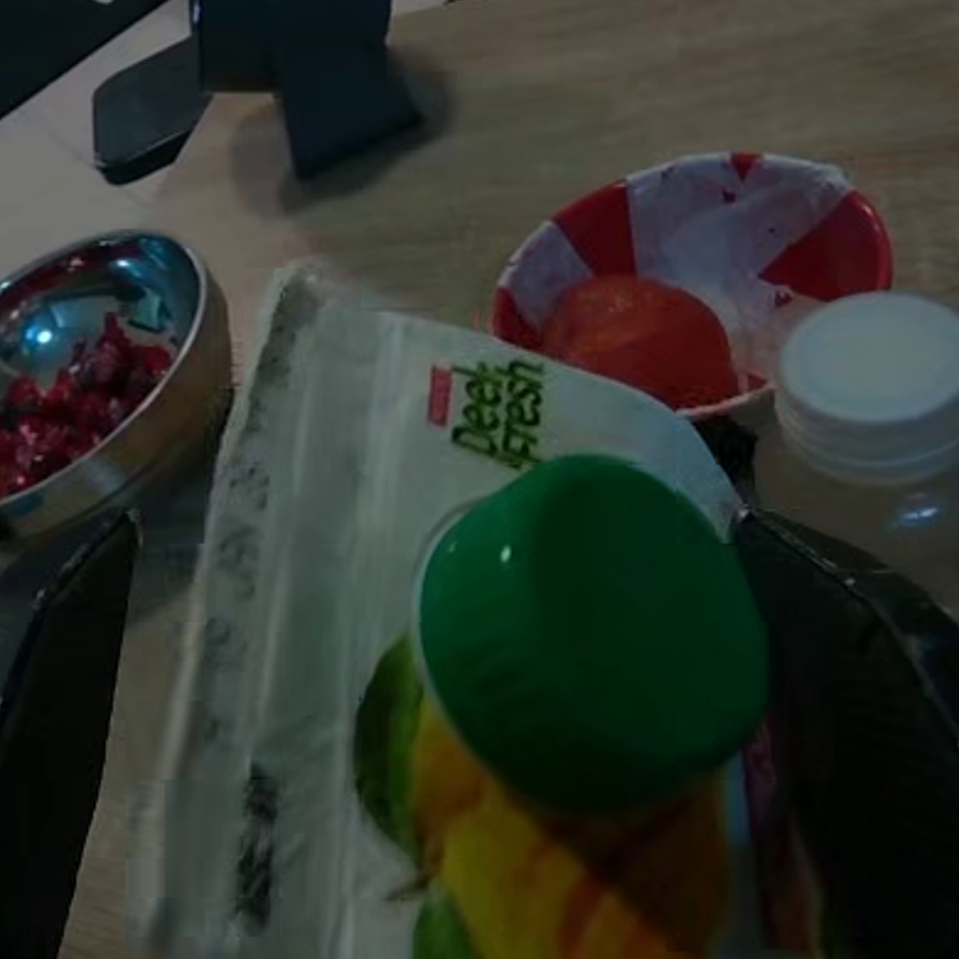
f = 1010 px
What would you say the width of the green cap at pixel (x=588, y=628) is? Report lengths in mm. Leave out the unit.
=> 29
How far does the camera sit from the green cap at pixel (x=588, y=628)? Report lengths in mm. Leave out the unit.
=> 82
